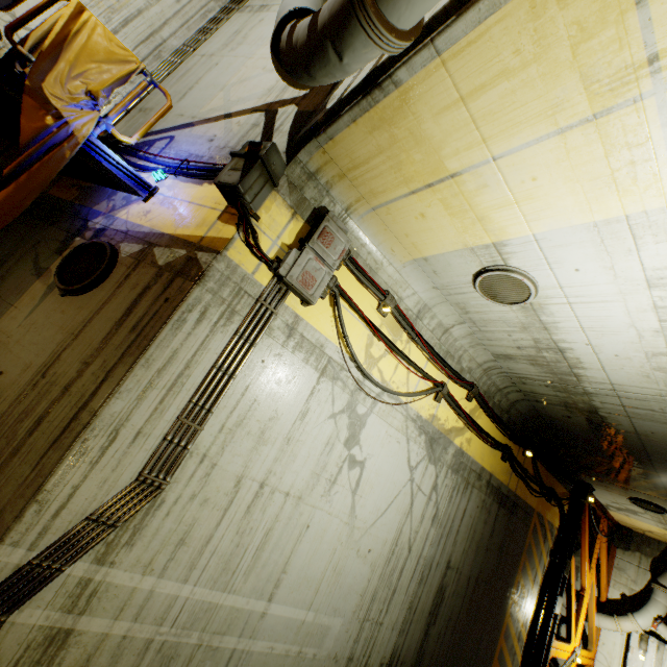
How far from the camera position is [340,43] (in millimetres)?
2541

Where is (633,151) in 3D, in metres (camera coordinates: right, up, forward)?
(2.43, 1.47, 2.70)

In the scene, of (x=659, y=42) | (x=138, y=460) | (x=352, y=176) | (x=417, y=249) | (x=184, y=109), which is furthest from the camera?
(x=184, y=109)

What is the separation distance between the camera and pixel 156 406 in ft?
11.5

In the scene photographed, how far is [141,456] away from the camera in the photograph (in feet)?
11.3

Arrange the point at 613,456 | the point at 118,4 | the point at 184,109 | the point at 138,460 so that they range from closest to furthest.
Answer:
the point at 138,460, the point at 184,109, the point at 118,4, the point at 613,456

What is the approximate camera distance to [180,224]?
169 inches

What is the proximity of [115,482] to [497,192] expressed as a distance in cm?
495

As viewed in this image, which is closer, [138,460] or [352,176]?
[138,460]

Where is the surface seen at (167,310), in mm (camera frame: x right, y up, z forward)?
(-1824, 257, 3660)

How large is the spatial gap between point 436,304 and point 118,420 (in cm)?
492

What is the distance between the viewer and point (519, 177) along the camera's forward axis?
3.33m

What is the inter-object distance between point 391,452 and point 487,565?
14.5ft

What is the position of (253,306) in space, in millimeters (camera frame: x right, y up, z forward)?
(-980, 327, 4098)

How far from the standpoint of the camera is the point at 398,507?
5.72m

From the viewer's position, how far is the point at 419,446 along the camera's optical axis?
6008 mm

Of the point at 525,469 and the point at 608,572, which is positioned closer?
the point at 525,469

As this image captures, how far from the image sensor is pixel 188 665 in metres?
3.75

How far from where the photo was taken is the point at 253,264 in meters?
4.12

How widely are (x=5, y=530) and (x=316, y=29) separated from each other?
4938 mm

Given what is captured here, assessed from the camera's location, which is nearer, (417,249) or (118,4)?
(417,249)

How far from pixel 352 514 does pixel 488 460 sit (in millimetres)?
3858

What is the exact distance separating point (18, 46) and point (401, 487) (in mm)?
8036
